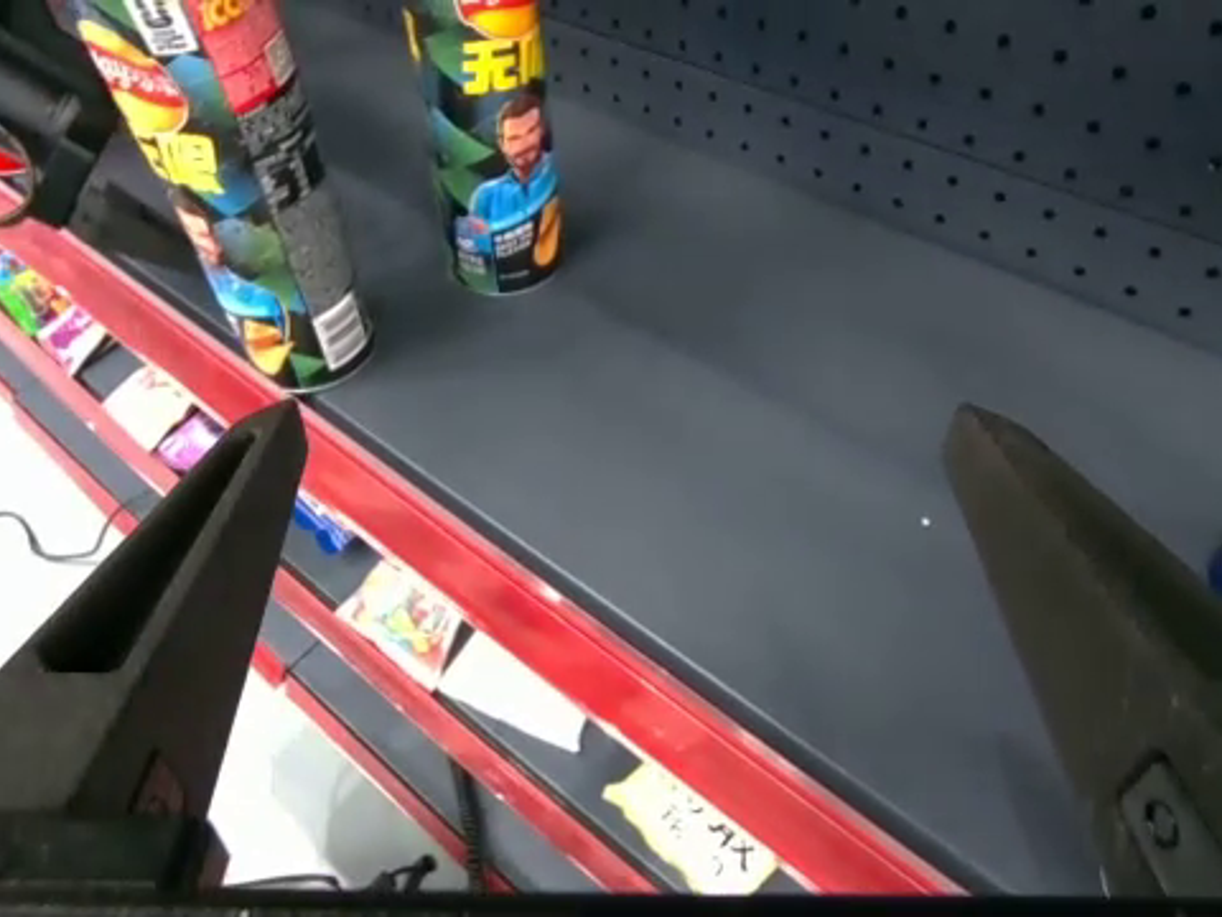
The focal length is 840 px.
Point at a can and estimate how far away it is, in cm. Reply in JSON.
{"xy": [472, 36], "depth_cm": 33.0}
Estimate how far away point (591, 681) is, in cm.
33.4
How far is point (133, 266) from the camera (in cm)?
48.4
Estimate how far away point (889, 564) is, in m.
0.336
